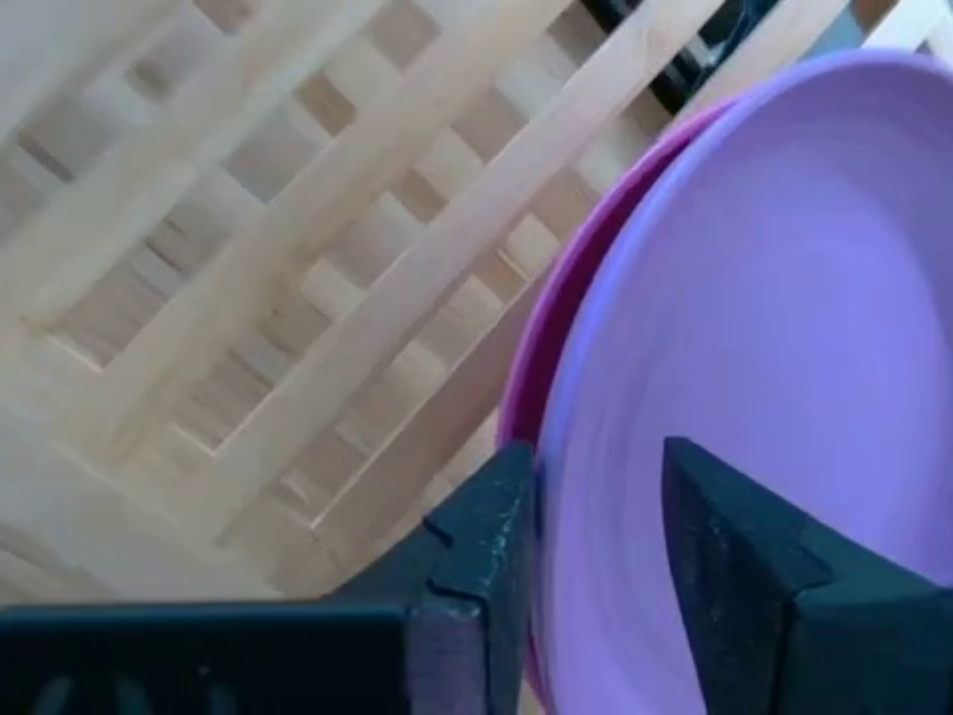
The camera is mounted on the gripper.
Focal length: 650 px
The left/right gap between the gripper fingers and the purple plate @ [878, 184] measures 0.075 m right.
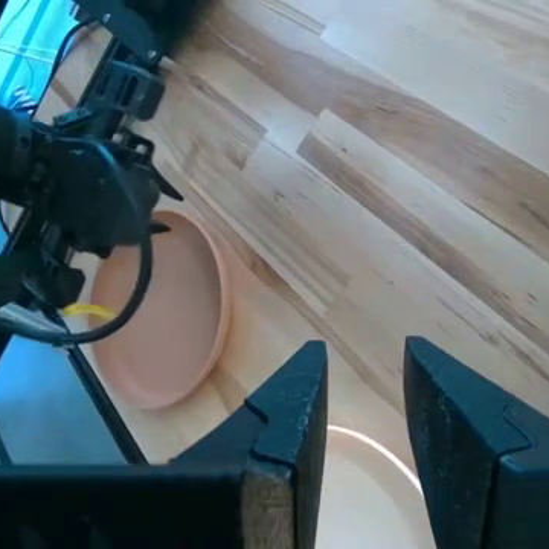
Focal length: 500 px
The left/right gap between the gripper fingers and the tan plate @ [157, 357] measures 0.167 m left.
